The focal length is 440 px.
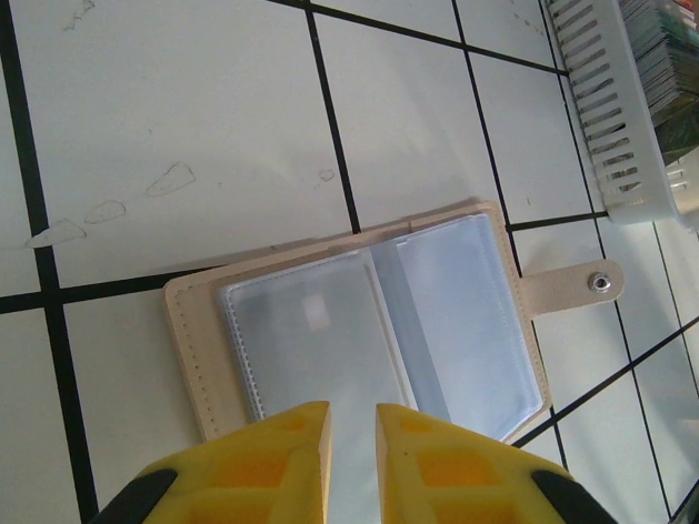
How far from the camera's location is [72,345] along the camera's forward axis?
4.25 inches

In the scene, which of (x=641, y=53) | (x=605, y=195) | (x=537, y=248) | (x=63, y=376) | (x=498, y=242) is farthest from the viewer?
(x=605, y=195)

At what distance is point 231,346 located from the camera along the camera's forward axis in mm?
128

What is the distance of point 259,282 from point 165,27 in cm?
8.6

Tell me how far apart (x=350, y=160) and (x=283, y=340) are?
7.7 centimetres

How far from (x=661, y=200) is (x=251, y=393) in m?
0.270

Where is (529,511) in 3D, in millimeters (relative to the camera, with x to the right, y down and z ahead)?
(23, 32, 55)

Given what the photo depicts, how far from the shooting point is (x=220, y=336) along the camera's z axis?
0.127 meters

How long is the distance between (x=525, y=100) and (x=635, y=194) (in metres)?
0.096

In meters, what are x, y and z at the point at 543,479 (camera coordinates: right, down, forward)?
(0.028, 0.031, 0.062)

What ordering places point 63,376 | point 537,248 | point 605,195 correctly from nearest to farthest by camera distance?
point 63,376, point 537,248, point 605,195

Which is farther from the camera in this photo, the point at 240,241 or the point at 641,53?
the point at 641,53

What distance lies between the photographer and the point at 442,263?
0.597 feet

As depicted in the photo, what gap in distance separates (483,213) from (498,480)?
0.159 meters

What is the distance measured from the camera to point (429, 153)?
201 millimetres

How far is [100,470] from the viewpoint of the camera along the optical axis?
107mm

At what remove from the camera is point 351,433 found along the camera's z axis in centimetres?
14.3

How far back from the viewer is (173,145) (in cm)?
13.2

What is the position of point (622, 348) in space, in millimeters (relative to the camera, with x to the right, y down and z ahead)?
(174, 55, 278)

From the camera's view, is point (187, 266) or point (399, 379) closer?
point (187, 266)

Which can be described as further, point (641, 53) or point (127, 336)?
point (641, 53)

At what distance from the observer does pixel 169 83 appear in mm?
135

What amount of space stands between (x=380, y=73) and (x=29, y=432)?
17.6 centimetres
